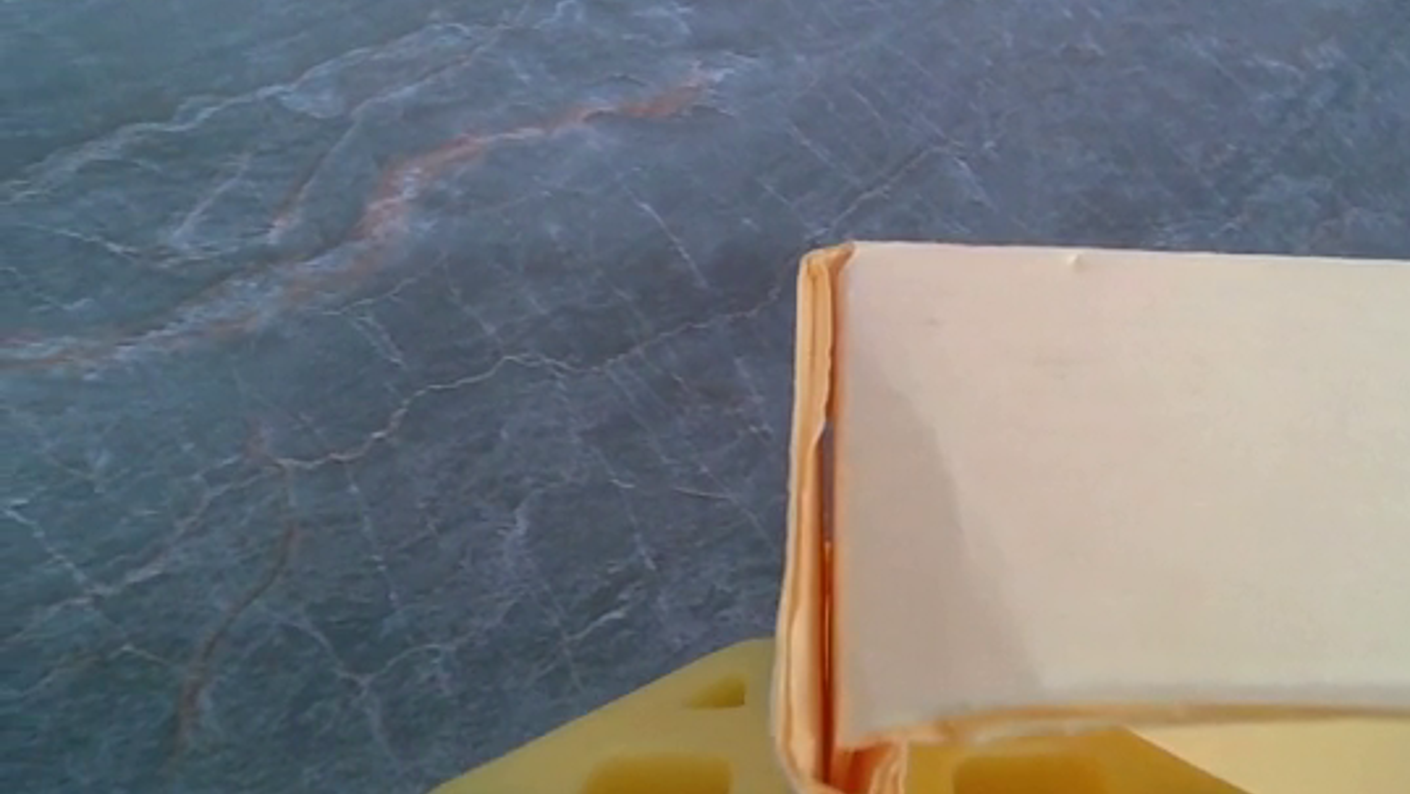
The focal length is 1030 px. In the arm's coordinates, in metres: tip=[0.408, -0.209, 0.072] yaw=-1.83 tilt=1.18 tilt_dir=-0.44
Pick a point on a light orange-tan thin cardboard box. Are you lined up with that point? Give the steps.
Light orange-tan thin cardboard box: pixel (1324, 525)
Spot straight below the gripper: (839, 701)
Offset right in the picture ≈ 0.008 m
Offset up in the picture ≈ -0.005 m (measured parallel to the ground, though from here the point appears above the landing spot)
Picture right, in the arm's axes = (cos(yaw), sin(yaw)) = (cos(-1.83), sin(-1.83)) = (-0.256, -0.967)
Picture up, in the arm's axes = (-sin(yaw), cos(yaw)) = (0.967, -0.256)
Move = offset right × picture right + offset up × picture up = 0.008 × (-0.256, -0.967) + (-0.005) × (0.967, -0.256) = (-0.007, -0.006) m
Target = tip + move = (0.408, -0.209) + (-0.007, -0.006) = (0.401, -0.215) m
Distance to move = √((-0.007)² + (-0.006)²) = 0.009 m
Lined up (within 0.02 m)? 0.009 < 0.02, so yes
